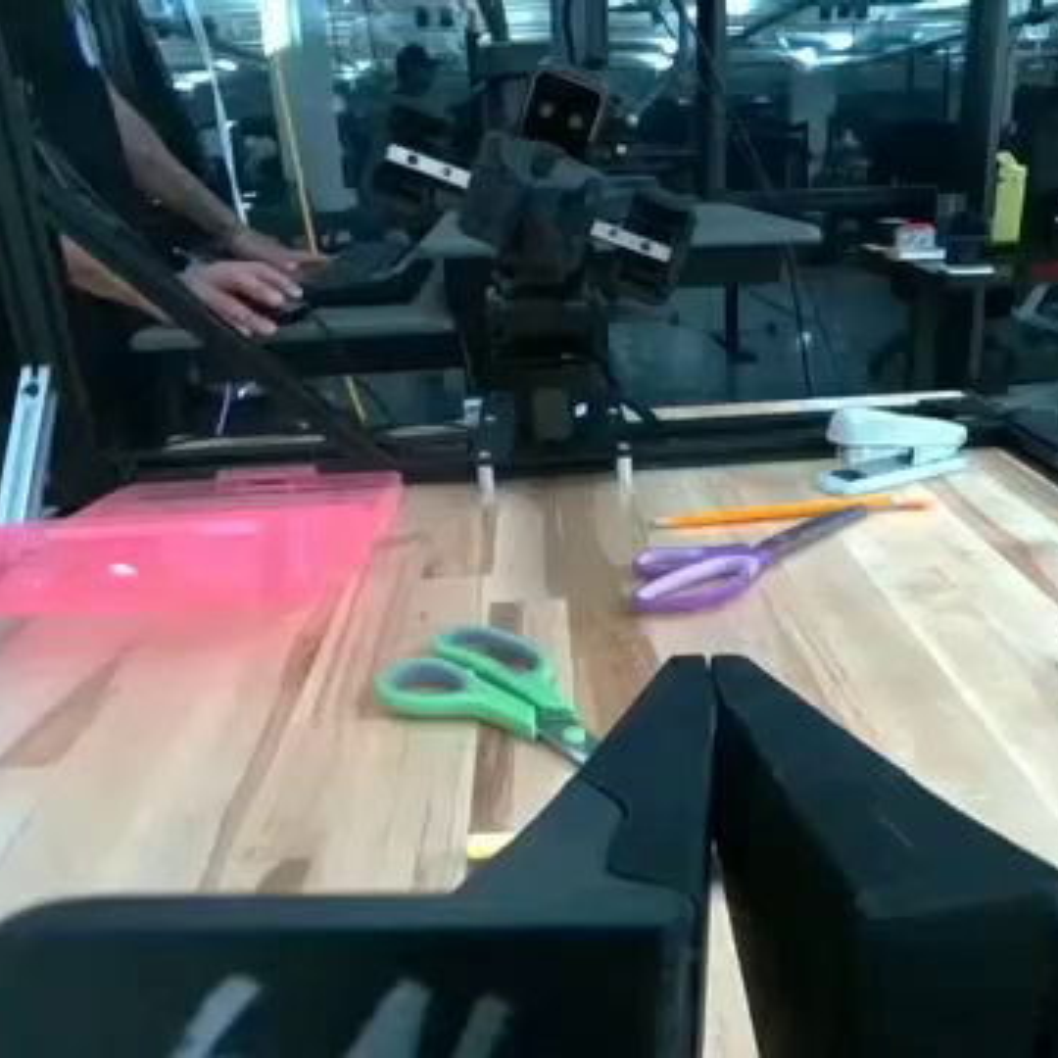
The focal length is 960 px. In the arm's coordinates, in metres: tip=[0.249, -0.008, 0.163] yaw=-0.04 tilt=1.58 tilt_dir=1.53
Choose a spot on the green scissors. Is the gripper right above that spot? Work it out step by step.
Green scissors: at (480, 680)
Going straight down, the gripper lands: below the picture
Gap right in the picture ≈ -0.083 m
Gap up in the picture ≈ 0.307 m
Picture right, in the arm's axes = (cos(yaw), sin(yaw)) = (cos(-0.04), sin(-0.04)) = (0.999, -0.040)
Picture up, in the arm's axes = (-sin(yaw), cos(yaw)) = (0.040, 0.999)
Move = gap right × picture right + gap up × picture up = -0.083 × (0.999, -0.040) + 0.307 × (0.040, 0.999) = (-0.071, 0.310) m
Target = tip + move = (0.249, -0.008) + (-0.071, 0.310) = (0.178, 0.302) m
Distance to move = √((-0.071)² + 0.310²) = 0.318 m
Lined up (within 0.02 m)? 0.318 ≥ 0.02, so no
